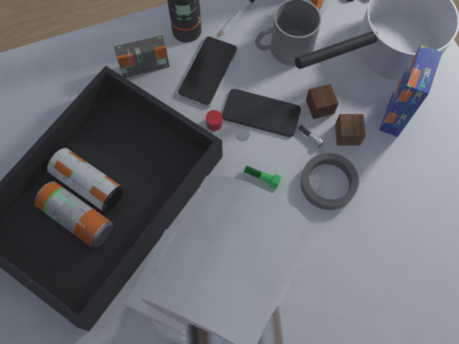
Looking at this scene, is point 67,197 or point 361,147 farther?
point 361,147

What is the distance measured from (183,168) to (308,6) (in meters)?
0.39

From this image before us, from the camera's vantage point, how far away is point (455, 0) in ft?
7.22

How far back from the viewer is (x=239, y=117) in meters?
1.01

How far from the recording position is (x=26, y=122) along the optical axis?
1.02m

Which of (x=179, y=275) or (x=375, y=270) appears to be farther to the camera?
(x=375, y=270)

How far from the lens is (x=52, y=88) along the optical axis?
1043mm

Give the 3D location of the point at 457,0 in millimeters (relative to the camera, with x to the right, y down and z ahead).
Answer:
(935, -705, 2200)

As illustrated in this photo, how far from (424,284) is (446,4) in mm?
528

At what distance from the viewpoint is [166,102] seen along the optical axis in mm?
1033

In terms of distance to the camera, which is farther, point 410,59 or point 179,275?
point 410,59

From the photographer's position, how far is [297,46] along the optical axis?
1.00 m

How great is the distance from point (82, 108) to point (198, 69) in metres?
0.24

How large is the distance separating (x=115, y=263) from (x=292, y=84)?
477mm

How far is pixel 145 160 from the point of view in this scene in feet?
3.24

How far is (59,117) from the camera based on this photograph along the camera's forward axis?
0.94 metres

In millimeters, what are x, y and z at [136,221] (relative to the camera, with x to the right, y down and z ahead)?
(-164, 88, 945)
